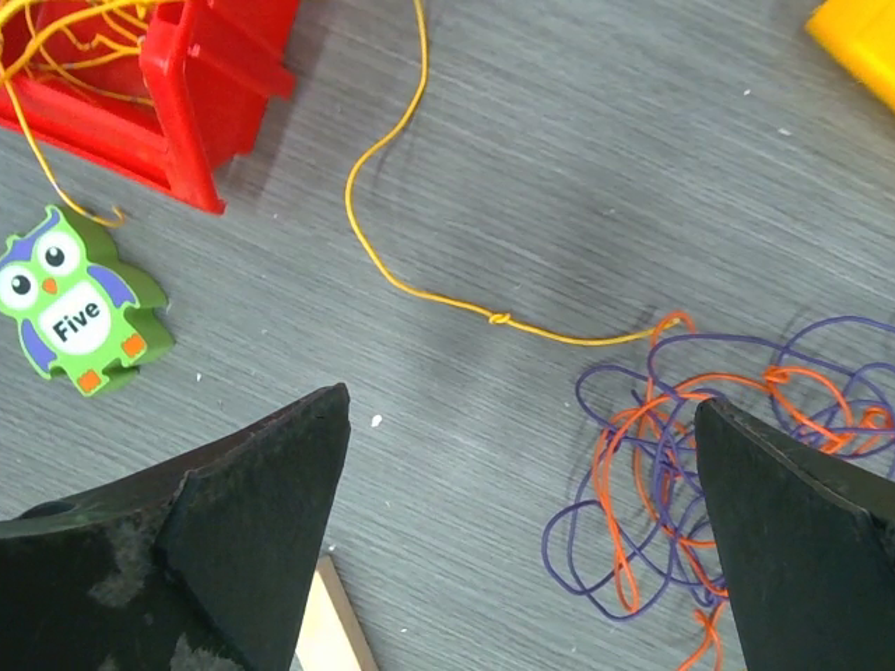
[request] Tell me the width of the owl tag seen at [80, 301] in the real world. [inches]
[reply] 2.7
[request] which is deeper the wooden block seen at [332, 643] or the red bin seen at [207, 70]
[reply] wooden block
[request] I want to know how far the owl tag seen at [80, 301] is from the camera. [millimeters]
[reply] 243
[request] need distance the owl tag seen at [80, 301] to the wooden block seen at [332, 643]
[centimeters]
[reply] 17.6
